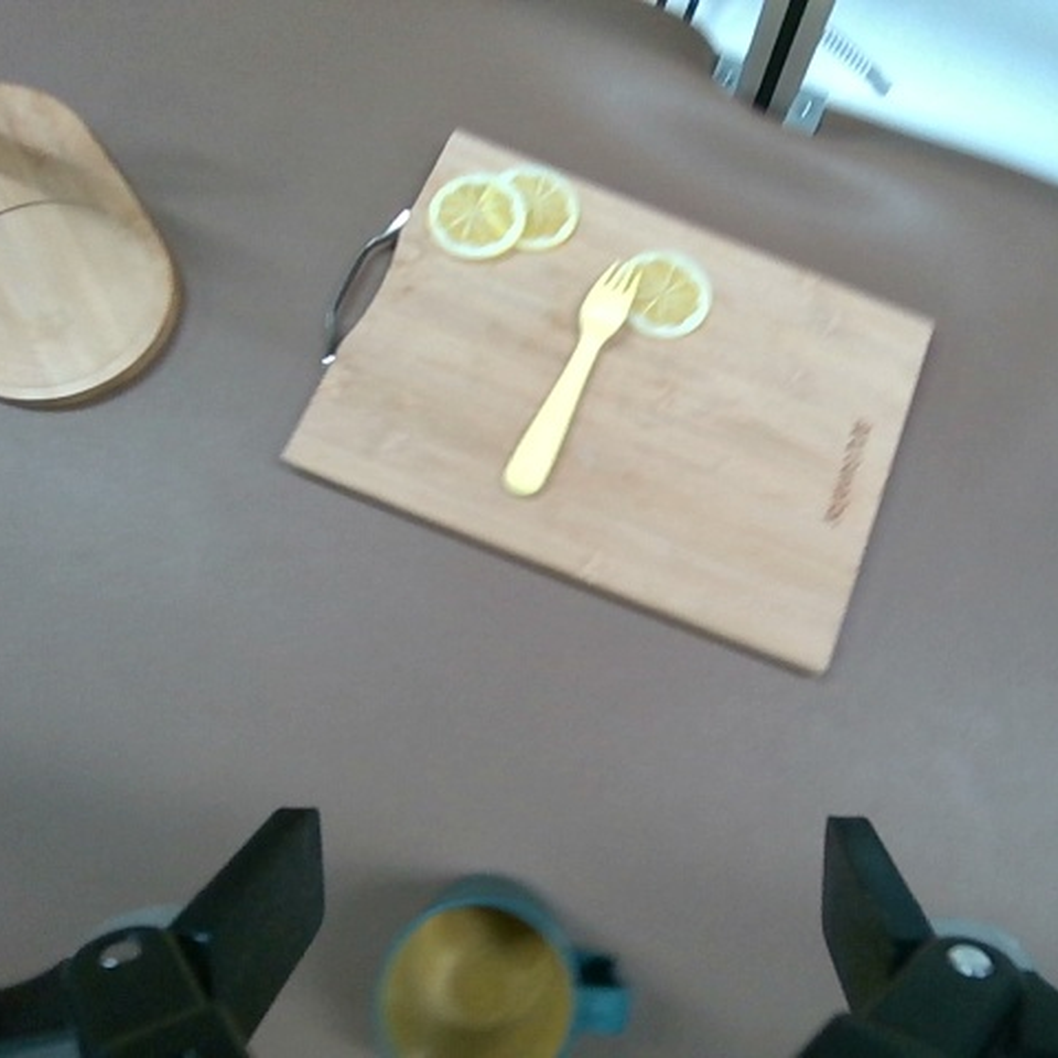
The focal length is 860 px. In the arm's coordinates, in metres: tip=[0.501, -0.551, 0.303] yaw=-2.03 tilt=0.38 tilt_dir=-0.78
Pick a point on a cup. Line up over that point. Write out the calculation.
Cup: at (479, 979)
Going straight down, the gripper lands at: (541, 810)
Gap right in the image ≈ -0.029 m
Gap up in the image ≈ -0.080 m
Image right, in the arm's axes = (cos(yaw), sin(yaw)) = (cos(-2.03), sin(-2.03)) = (-0.443, -0.896)
Image up, in the arm's axes = (-sin(yaw), cos(yaw)) = (0.896, -0.443)
Move = gap right * image right + gap up * image up = -0.029 * (-0.443, -0.896) + (-0.080) * (0.896, -0.443) = (-0.059, 0.061) m
Target = tip + move = (0.501, -0.551) + (-0.059, 0.061) = (0.442, -0.490) m
Length of the move = sqrt((-0.059)^2 + 0.061^2) = 0.085 m
Lined up to begin with (within 0.02 m)? 0.085 >= 0.02, so no
